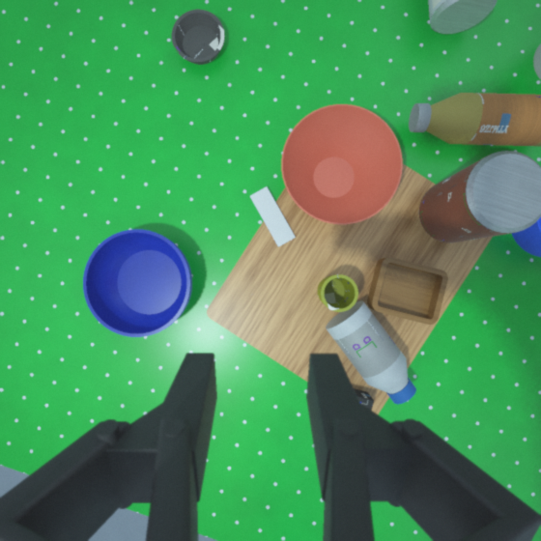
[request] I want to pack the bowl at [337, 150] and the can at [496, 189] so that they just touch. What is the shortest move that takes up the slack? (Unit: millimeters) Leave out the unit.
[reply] 43
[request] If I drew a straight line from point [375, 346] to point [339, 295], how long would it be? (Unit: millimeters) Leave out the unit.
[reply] 76
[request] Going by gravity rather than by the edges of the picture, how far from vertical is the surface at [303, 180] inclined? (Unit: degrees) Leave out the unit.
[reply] 41
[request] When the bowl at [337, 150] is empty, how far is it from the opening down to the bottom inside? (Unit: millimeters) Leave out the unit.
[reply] 50
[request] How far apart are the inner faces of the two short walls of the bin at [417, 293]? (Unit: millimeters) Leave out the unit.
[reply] 65
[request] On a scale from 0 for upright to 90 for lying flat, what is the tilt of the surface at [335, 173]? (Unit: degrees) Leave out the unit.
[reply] 90
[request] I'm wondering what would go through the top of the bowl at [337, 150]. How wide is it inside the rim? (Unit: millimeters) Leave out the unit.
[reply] 125
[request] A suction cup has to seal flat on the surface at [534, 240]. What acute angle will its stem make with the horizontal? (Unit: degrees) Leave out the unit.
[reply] 3
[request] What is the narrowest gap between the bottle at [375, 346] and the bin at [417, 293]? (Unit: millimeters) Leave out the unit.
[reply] 6
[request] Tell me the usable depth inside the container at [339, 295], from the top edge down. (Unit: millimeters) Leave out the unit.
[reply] 47
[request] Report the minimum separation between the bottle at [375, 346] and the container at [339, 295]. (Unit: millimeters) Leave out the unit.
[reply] 6
